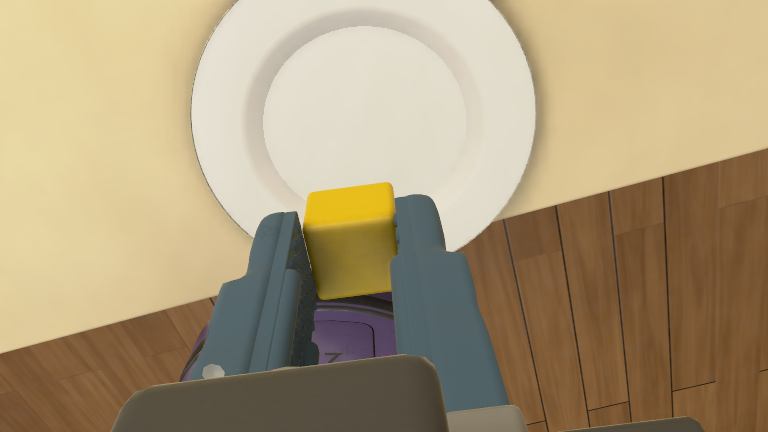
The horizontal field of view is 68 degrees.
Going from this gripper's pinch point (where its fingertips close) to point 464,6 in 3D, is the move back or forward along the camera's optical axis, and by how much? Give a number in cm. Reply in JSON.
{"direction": "forward", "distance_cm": 22.9}

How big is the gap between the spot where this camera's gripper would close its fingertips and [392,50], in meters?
0.285

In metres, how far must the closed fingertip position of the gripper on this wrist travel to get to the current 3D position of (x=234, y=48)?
0.284

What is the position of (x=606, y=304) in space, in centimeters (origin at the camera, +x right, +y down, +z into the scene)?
(60.8, 24.2, 154.6)

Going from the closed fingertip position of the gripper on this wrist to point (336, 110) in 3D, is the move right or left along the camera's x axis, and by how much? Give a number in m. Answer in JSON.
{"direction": "left", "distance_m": 0.028}

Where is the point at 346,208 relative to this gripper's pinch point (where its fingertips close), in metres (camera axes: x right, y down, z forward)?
(-0.002, -0.011, 0.000)

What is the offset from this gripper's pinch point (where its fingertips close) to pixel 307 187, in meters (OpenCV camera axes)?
(-0.054, -0.032, 0.306)

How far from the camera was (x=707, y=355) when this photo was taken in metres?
1.661

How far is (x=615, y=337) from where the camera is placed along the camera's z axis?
1.609 metres

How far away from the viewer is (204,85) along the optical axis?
0.405 m

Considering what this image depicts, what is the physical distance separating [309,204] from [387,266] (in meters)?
0.029

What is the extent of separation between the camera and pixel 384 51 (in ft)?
1.351

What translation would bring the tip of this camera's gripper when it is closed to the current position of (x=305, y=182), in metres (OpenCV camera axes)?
(-0.056, -0.036, 0.303)

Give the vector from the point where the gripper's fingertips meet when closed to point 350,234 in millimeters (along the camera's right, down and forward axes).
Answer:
(-1, -3, -4)

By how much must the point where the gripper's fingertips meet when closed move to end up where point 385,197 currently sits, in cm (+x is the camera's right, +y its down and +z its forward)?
(0.9, -1.4, 0.3)

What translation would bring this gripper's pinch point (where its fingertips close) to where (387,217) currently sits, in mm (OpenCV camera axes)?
(9, -8, -6)

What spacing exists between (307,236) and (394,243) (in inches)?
0.94

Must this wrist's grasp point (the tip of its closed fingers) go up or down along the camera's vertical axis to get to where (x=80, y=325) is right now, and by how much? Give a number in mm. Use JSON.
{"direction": "down", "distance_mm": 94}

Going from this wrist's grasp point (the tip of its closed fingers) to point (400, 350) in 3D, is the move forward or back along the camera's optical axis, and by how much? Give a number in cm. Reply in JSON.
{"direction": "back", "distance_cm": 5.6}

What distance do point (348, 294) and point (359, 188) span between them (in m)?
0.031
